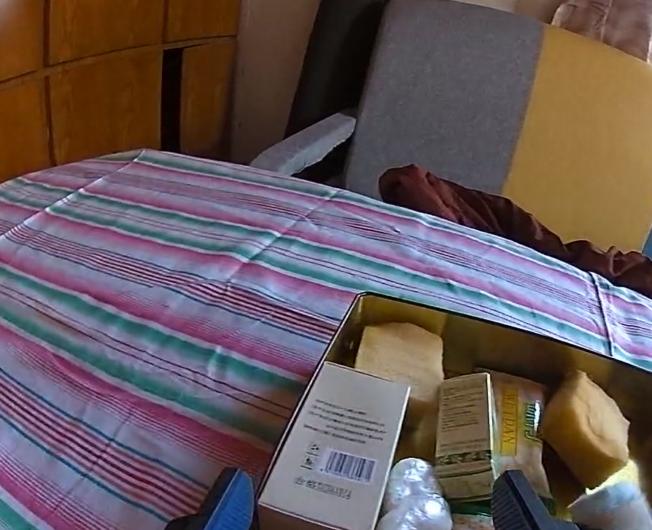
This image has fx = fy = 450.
Question: depth of the white box at x=334, y=466
A: 0.13m B: 0.26m C: 0.18m
Answer: C: 0.18m

Question: What distance separates the white box at x=334, y=466 from the sofa at x=556, y=131?
A: 0.57m B: 0.97m
Answer: B: 0.97m

Question: Need to know how much deeper the sofa at x=556, y=131 is than the spot at pixel x=265, y=274.
A: 1.16m B: 0.75m C: 0.49m
Answer: C: 0.49m

Question: I'm wondering how far the spot at pixel x=561, y=189 is from the spot at pixel x=58, y=136.
A: 1.09m B: 3.45m C: 1.60m D: 2.35m
Answer: A: 1.09m

